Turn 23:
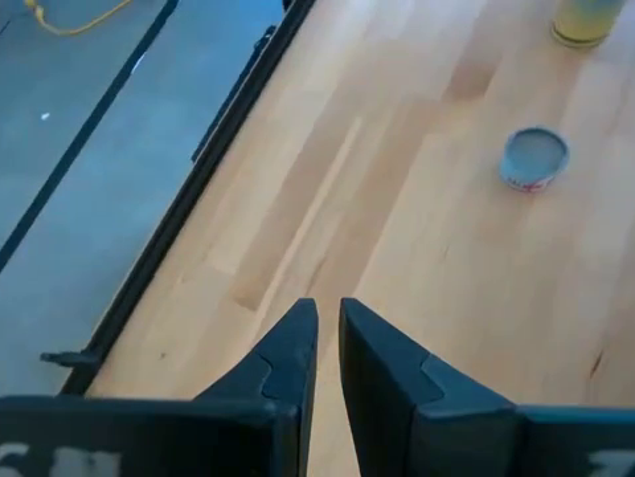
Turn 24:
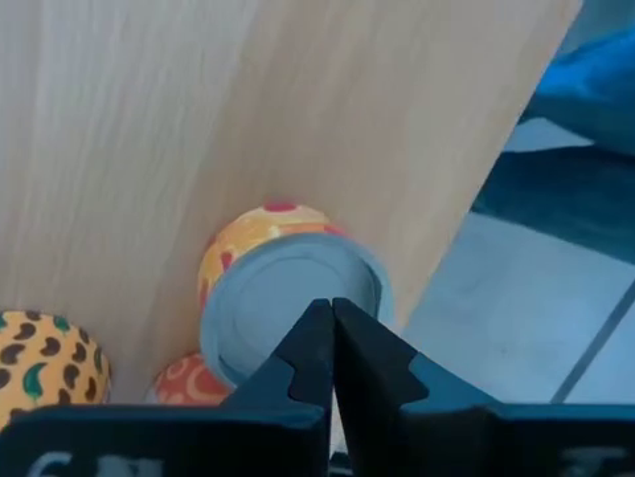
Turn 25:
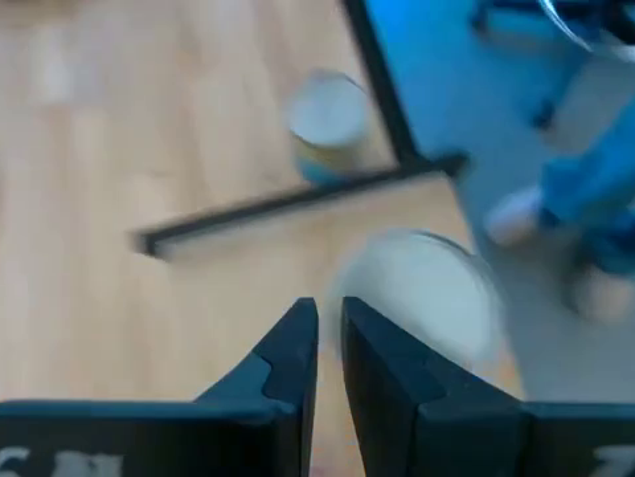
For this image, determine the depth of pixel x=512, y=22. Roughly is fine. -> roughly 143 cm
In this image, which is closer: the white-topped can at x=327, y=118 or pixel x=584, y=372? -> the white-topped can at x=327, y=118
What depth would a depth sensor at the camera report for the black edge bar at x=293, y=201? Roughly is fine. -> roughly 25 cm
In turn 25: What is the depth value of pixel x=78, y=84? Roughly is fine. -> roughly 48 cm
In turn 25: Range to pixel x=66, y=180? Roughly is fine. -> roughly 45 cm
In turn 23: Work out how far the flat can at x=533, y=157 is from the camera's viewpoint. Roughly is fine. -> roughly 49 cm
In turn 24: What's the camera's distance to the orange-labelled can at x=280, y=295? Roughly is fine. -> roughly 14 cm
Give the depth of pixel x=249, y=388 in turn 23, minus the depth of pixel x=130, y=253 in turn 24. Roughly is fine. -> -9 cm
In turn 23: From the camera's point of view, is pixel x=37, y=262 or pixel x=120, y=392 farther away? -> pixel x=37, y=262
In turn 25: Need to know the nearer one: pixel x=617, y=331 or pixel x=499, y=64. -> pixel x=617, y=331
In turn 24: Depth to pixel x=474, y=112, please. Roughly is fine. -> roughly 17 cm
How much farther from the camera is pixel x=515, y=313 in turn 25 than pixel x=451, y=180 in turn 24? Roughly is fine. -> 104 cm
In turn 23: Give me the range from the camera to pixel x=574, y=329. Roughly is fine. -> roughly 44 cm
